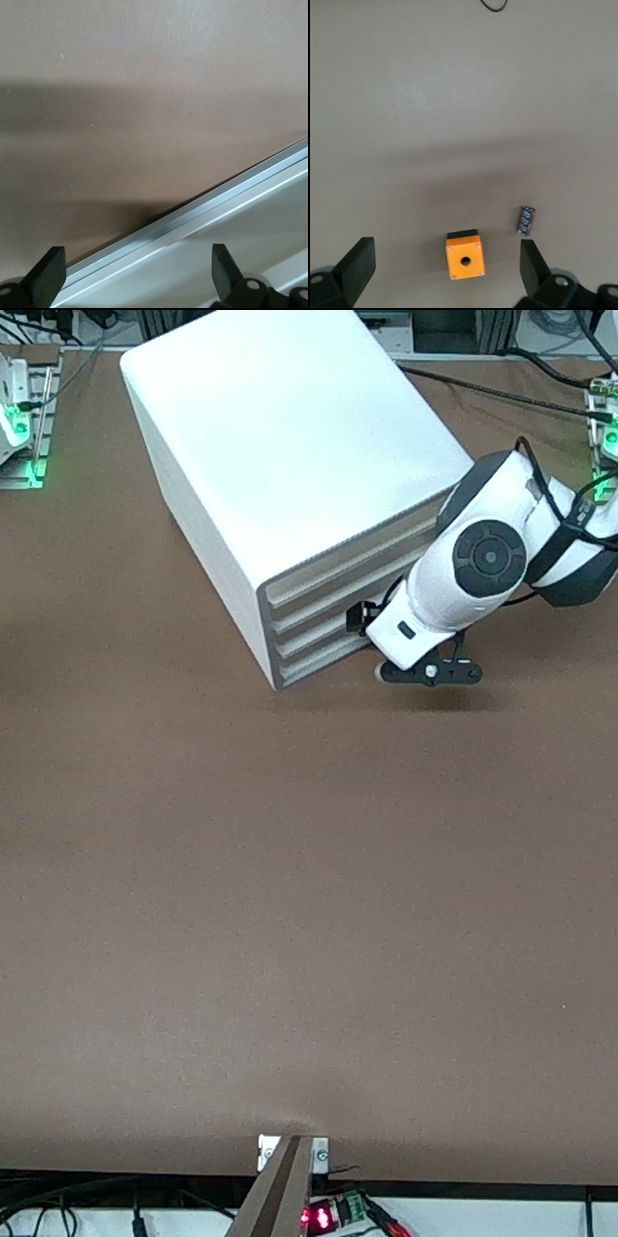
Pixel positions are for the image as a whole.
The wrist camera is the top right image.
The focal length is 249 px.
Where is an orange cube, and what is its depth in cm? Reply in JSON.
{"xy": [464, 255], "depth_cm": 52.1}
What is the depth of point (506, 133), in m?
0.55
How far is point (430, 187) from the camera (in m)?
0.55
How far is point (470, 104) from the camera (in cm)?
52.9
